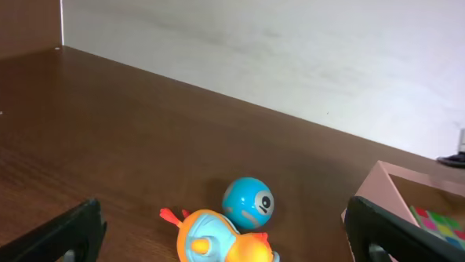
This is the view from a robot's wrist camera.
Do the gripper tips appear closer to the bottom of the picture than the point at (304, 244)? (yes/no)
No
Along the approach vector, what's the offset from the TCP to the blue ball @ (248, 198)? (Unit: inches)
5.4
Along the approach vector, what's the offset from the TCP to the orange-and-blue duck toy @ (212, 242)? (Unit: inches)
3.2
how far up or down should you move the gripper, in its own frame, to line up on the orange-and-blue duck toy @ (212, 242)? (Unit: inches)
down by 4.7
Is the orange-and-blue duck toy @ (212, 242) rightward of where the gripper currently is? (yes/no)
No
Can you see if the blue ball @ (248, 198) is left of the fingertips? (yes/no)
No
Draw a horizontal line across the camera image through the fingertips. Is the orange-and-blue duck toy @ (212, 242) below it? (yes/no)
Yes
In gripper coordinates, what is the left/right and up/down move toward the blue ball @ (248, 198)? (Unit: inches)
right by 0.9, then down by 4.8
